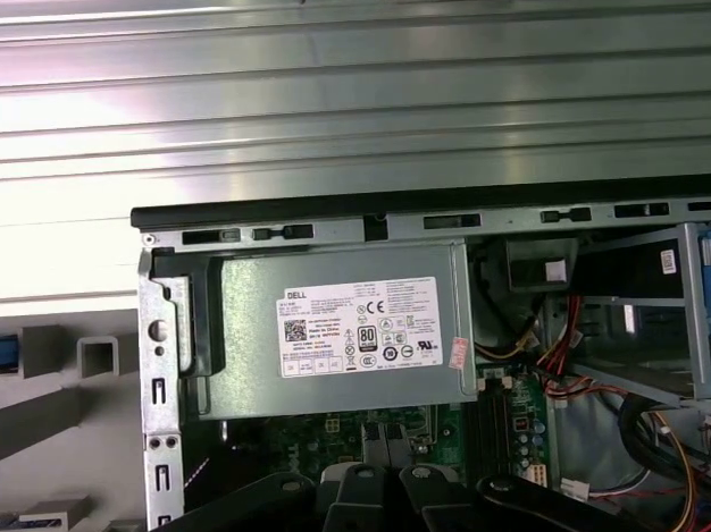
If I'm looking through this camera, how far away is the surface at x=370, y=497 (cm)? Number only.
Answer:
9.2
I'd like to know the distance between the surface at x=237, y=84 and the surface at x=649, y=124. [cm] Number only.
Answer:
35.9
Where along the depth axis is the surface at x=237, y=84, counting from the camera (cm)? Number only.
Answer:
38.5
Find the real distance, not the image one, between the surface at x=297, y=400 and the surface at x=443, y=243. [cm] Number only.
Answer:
10.3
